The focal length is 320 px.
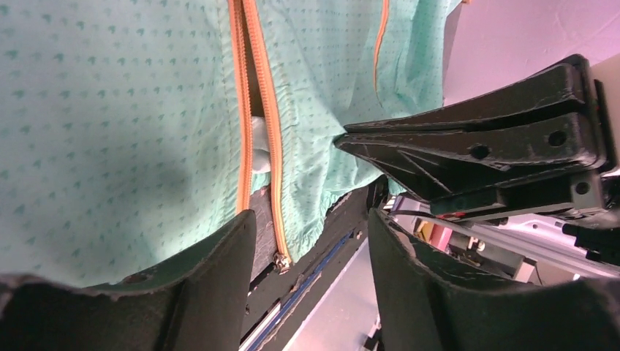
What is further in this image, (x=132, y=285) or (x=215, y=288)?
(x=215, y=288)

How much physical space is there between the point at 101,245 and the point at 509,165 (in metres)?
0.184

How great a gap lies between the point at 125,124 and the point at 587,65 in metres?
0.204

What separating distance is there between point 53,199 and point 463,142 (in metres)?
0.174

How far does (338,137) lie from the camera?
0.195 meters

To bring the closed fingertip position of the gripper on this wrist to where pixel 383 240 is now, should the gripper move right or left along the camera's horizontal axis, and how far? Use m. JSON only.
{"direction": "right", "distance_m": 0.026}

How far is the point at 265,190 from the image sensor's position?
0.210m

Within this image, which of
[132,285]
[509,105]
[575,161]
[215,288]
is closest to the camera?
[132,285]

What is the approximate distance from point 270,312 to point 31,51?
0.244 meters

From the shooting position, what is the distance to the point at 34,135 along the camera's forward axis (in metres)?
0.083

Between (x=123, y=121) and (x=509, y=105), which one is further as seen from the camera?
(x=509, y=105)

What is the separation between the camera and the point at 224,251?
0.095 meters

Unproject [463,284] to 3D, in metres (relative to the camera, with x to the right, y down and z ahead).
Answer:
(0.030, 0.022, 0.064)

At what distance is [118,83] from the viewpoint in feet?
0.327

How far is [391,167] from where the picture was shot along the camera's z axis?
209 mm

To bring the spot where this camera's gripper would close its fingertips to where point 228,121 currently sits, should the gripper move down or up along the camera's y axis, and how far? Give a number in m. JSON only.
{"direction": "up", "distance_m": 0.044}

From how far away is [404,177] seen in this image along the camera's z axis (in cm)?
21.1

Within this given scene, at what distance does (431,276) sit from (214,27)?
0.404 feet

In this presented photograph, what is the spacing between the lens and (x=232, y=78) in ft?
0.474

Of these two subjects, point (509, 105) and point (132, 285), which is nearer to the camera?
point (132, 285)

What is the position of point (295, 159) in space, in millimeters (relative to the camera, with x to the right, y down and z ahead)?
(-12, -11, 191)

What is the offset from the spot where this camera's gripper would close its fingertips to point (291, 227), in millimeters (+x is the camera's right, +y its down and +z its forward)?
(-16, 20, 93)

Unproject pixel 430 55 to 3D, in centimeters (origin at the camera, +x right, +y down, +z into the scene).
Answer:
(12.5, -13.0, 34.0)

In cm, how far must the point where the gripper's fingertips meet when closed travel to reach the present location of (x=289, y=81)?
6.8

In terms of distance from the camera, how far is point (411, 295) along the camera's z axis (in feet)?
0.265

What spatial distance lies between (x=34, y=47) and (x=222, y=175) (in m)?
0.085

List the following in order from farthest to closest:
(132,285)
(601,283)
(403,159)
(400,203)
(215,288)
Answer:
(400,203)
(403,159)
(215,288)
(132,285)
(601,283)
